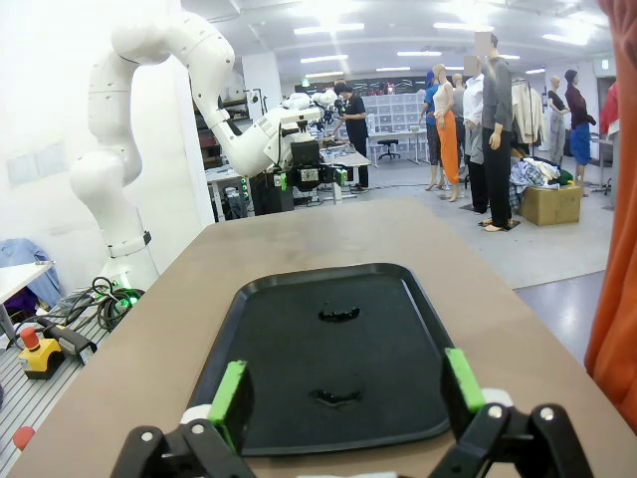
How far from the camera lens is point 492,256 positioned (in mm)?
2523

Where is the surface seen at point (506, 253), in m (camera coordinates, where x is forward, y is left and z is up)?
(2.543, -1.503, -0.021)

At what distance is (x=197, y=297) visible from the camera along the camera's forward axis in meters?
0.554

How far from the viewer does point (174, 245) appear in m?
1.950

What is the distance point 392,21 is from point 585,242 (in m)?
3.800

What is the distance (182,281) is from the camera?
63.1 centimetres

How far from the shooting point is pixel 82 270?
2078 mm

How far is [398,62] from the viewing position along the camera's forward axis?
17.148 ft

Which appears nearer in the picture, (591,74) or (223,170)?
(223,170)

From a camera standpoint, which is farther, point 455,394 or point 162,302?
point 162,302

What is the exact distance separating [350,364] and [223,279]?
1.097 ft

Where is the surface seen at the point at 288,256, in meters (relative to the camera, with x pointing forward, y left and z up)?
(0.664, 0.044, -0.011)

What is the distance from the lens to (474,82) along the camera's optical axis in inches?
118.85

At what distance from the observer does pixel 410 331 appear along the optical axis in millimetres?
375

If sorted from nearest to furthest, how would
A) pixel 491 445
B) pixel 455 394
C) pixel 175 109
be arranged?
1. pixel 491 445
2. pixel 455 394
3. pixel 175 109

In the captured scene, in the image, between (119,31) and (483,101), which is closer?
(119,31)

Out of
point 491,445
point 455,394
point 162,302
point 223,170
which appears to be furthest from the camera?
point 223,170

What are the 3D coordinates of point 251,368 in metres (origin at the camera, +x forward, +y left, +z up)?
(0.360, 0.063, -0.123)

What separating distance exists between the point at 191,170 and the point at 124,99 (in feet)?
3.671

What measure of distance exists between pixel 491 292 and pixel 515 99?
4183mm

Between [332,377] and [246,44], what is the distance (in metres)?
5.614

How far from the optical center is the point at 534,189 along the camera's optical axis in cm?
286.8

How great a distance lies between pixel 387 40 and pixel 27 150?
5.169m
